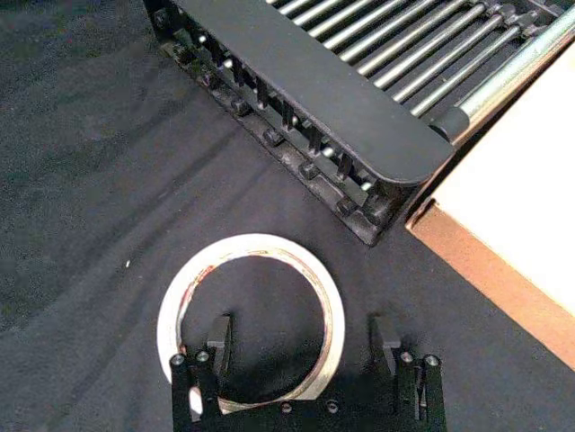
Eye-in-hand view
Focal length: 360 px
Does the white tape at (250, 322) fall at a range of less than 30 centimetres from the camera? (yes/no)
yes

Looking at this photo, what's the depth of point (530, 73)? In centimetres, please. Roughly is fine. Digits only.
16

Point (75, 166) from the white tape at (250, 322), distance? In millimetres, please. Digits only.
150

